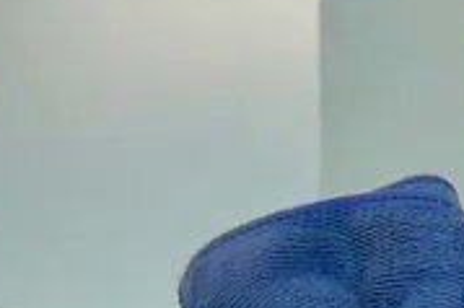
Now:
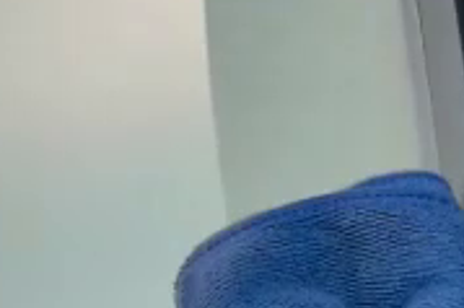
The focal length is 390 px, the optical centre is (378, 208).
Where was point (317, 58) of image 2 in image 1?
[418, 33]
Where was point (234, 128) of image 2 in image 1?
[337, 89]
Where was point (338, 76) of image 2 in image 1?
[435, 52]
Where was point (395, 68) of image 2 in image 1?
out of view
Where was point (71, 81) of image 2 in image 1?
[194, 33]
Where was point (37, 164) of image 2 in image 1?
[157, 103]
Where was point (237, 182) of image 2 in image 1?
[333, 138]
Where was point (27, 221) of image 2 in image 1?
[142, 151]
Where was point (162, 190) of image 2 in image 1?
[266, 137]
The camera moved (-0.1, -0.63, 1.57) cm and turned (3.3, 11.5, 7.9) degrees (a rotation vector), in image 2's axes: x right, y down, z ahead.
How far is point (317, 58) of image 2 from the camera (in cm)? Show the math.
In image 1: (418, 33)
Lens distortion: too large to triangulate
Depth by eye ≈ 15.7 cm
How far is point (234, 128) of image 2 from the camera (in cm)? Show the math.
In image 1: (337, 89)
Lens distortion: too large to triangulate
Depth by eye ≈ 15.5 cm
